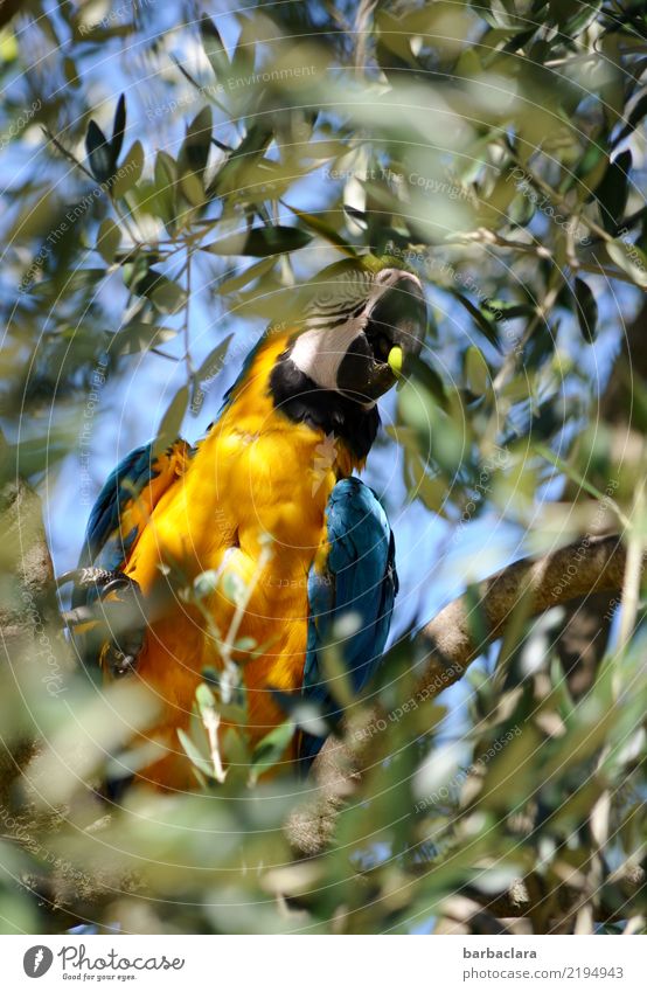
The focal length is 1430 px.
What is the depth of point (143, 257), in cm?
93.7
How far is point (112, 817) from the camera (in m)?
0.895
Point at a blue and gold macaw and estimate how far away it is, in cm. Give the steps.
Location: (257, 499)
Edges: (150, 779), (383, 261)
Apparent size = sqrt((383 - 150)**2 + (779 - 261)**2) = 568 px
True size ~ 42.0 cm
Depth = focal length * true size / apparent size = 1430 * 42.0 / 568 = 105.7 cm
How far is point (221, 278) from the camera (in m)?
0.944
